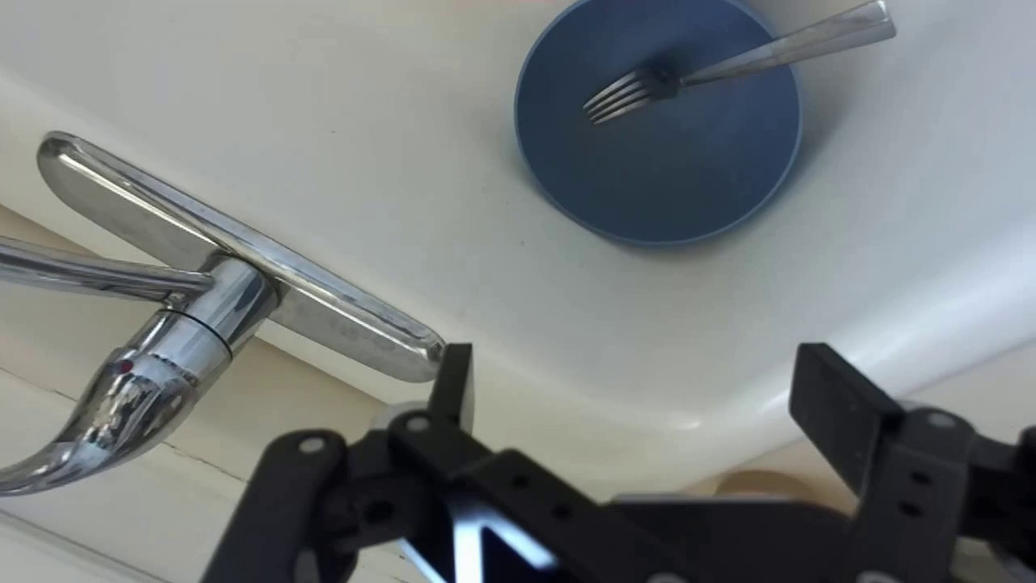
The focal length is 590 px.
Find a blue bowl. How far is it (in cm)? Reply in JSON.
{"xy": [656, 176], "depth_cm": 40.8}
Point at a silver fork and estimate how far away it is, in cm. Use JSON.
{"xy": [861, 27], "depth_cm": 27.2}
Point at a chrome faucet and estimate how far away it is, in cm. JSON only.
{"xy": [249, 284], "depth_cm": 33.7}
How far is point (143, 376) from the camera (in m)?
0.281
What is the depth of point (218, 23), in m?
0.362
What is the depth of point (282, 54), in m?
0.373
